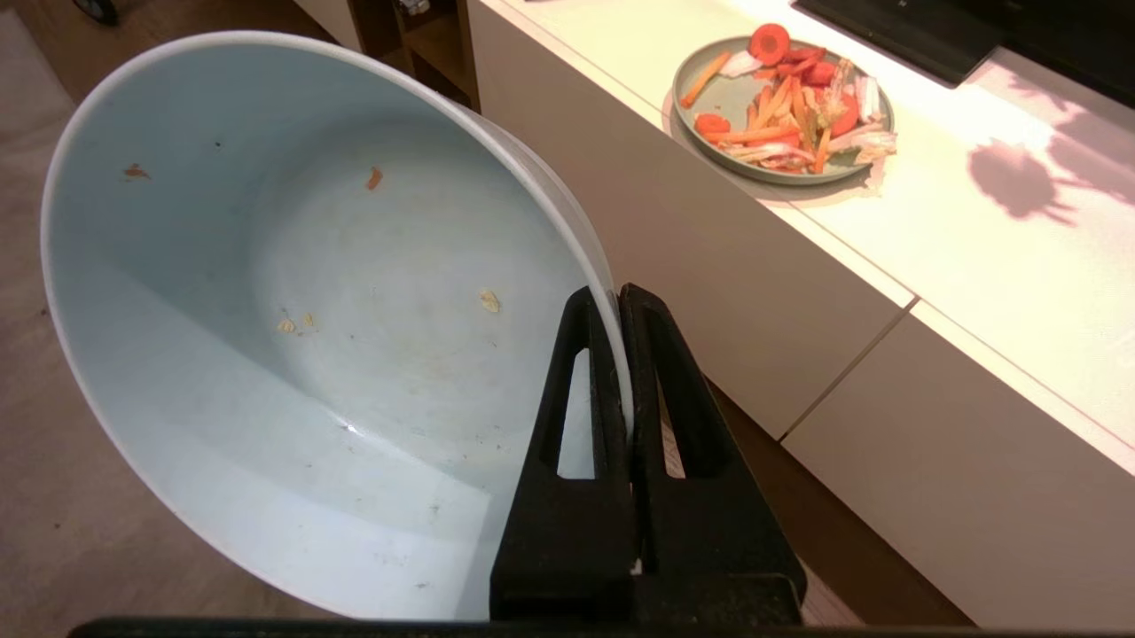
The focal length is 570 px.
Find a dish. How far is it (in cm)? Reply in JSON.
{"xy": [810, 87], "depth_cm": 50.3}
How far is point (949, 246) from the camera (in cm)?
46.3
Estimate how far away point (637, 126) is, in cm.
55.4
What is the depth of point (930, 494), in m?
0.533
